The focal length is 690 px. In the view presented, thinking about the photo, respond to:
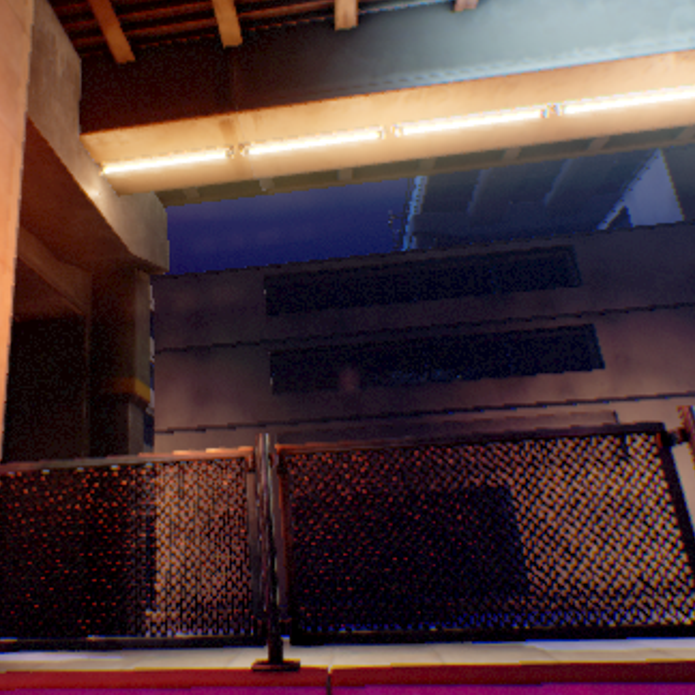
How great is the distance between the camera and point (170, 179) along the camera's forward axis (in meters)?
11.5

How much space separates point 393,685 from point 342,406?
21.3 metres

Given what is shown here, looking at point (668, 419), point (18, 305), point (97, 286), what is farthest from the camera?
point (668, 419)

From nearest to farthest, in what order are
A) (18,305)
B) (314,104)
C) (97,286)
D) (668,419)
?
(314,104) < (18,305) < (97,286) < (668,419)

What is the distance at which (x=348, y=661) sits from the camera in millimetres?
10476

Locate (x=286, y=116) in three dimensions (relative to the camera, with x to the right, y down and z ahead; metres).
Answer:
(-0.97, -3.57, 10.21)

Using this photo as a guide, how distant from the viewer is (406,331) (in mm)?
25760

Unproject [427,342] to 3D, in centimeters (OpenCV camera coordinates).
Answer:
(270, -38, 2643)

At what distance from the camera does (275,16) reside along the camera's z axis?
10.2 metres

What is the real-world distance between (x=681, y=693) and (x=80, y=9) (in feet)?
33.8

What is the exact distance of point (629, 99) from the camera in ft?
36.5

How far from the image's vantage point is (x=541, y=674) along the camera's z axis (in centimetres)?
387

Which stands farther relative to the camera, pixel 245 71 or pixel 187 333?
pixel 187 333

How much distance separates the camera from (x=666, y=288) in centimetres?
2622

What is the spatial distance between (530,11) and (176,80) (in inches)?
212

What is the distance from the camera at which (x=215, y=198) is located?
50.9 feet

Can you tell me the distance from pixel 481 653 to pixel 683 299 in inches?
739

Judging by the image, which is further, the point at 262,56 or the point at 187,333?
the point at 187,333

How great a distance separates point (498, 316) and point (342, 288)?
5.75m

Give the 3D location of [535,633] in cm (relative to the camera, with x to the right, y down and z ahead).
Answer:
(99, 158, 441)

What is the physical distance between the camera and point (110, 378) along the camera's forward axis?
1367cm

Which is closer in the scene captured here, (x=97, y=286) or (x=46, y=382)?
(x=46, y=382)

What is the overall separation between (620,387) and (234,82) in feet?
63.1
